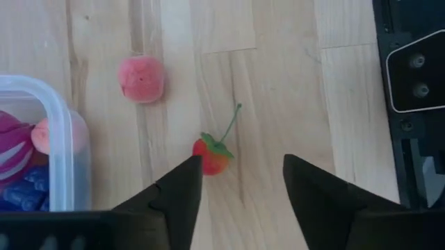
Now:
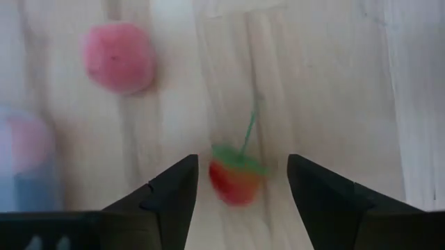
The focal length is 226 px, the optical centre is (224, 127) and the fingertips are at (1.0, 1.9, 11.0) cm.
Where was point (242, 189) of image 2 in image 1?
[218, 164]
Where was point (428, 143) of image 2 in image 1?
[350, 141]
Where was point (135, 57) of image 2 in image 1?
[154, 79]
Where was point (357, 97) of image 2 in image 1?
[303, 110]
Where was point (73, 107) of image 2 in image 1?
[103, 109]
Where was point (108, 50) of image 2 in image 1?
[138, 74]
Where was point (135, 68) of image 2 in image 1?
[154, 86]
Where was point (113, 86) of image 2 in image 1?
[139, 97]
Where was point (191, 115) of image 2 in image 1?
[188, 118]
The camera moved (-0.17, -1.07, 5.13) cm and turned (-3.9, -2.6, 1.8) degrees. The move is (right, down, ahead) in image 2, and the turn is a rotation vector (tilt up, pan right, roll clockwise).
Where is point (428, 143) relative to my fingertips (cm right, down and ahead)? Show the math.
In image 1: (350, 141)
Lens distortion: small
Without the rotation = (350, 141) rotated by (3.9, 2.6, -1.8) degrees = (364, 122)
Parallax in x = 364 - 428 = -64 px
Pixels from centre = 364 - 224 = 140 px
Depth = (focal length * move right - pixels from centre * move ahead) / parallax = (226 * (-0.17) - 140 * 5.13) / (-64) = (-38.42 - 718.2) / (-64) = -756.62 / (-64) = 11.8 cm
Right of the camera ≈ 10.8 cm
Down from the camera ≈ 0.9 cm
Offset = (right, down, depth) - fingertips = (10.8, 0.9, 11.8) - (1.0, 1.9, 11.0) = (9.8, -1.0, 0.8) cm
Between the fingers? no
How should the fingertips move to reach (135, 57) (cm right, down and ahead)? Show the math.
In image 1: (154, 79)
Lens distortion: small
Without the rotation = (154, 79) rotated by (3.9, 2.6, -1.8) degrees = (162, 65)
Parallax in x = 162 - 135 = 27 px
Pixels from centre = 162 - 224 = -62 px
Depth = (focal length * move right - pixels from centre * move ahead) / parallax = (226 * (-0.17) - (-62) * 5.13) / 27 = (-38.42 - (-318.06)) / 27 = 279.64 / 27 = 10.4 cm
Right of the camera = (x - centre x) * depth / focal length = (135 - 224) * 10.4 / 226 = -4.1 cm
Down from the camera = (y - centre y) * depth / focal length = (57 - 127) * 10.4 / 226 = -3.2 cm
Offset = (right, down, depth) - fingertips = (-4.1, -3.2, 10.4) - (1.0, 1.9, 11.0) = (-5.1, -5.1, -0.6) cm
Between the fingers? no
